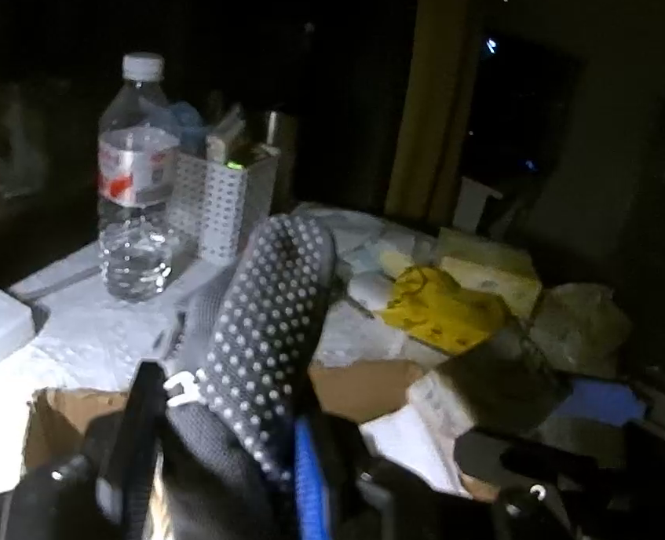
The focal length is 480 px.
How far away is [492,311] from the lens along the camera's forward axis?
1.551 ft

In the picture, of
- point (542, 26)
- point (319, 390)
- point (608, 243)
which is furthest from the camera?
point (608, 243)

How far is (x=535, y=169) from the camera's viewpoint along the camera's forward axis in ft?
5.11

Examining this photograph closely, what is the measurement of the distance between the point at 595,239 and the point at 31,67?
224.9cm

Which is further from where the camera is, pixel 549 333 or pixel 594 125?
pixel 594 125

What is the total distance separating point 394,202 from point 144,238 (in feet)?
2.07

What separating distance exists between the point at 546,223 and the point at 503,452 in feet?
7.07

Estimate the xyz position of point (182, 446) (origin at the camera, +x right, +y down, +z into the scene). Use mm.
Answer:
(-29, 37, 91)

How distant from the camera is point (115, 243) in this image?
1.294ft

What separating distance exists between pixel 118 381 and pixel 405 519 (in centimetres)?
32.1

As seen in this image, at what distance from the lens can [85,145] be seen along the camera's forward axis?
51.4cm

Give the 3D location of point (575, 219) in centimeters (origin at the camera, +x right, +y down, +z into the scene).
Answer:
(113.9, -21.7, 201.6)

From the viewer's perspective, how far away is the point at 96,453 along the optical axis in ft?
0.26

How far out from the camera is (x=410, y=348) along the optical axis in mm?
471

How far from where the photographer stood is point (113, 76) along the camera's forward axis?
1.612 ft

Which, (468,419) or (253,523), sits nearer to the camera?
(253,523)

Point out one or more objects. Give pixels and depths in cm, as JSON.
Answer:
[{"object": "black dotted glove", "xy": [262, 348], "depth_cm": 10.5}]

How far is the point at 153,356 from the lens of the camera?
373 mm
